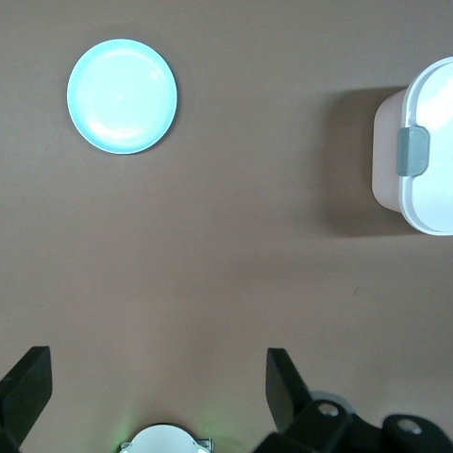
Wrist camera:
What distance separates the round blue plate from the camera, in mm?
618
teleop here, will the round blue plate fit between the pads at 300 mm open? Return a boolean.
True
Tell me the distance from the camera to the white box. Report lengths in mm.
489
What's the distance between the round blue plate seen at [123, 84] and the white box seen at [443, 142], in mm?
487
